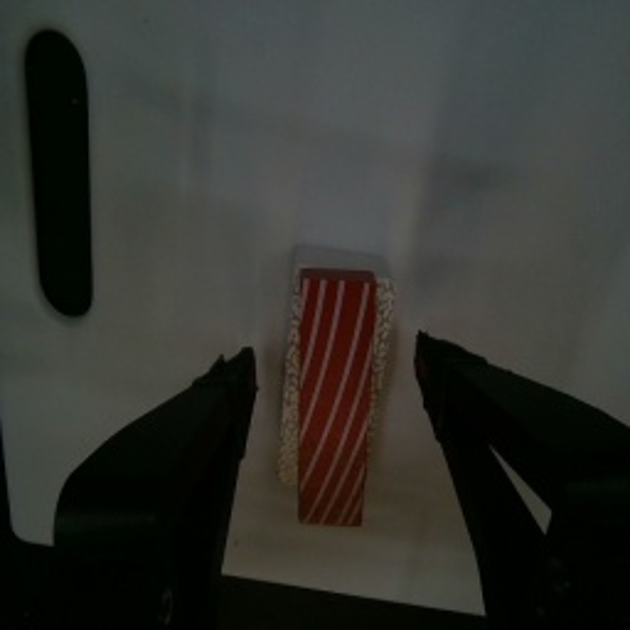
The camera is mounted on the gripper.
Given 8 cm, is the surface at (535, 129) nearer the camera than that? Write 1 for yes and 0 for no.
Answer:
0
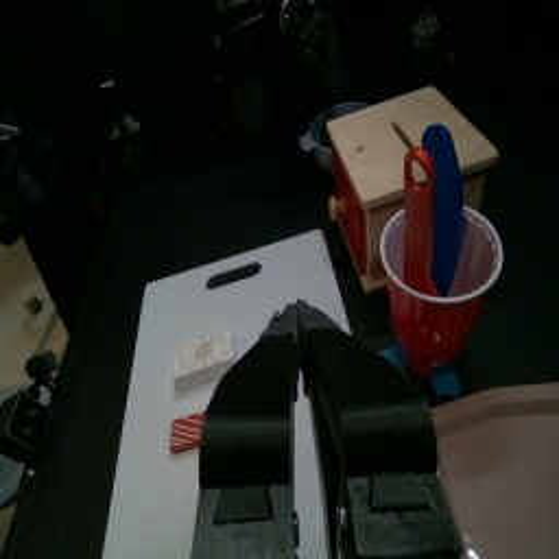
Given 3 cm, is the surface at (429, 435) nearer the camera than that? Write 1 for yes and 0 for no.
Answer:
0
